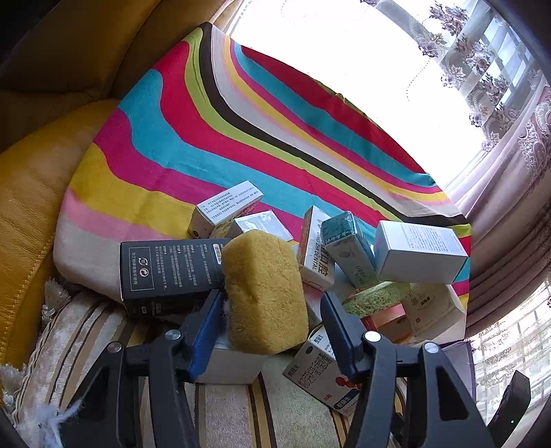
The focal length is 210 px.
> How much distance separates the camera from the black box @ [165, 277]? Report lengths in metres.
around 0.11m
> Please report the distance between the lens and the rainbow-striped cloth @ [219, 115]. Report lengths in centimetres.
around 32cm
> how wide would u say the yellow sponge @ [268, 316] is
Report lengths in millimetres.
around 39mm
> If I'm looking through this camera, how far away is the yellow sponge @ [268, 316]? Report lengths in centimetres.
around 9cm
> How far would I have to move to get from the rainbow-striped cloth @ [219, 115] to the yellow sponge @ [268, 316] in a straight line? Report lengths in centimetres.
around 35cm
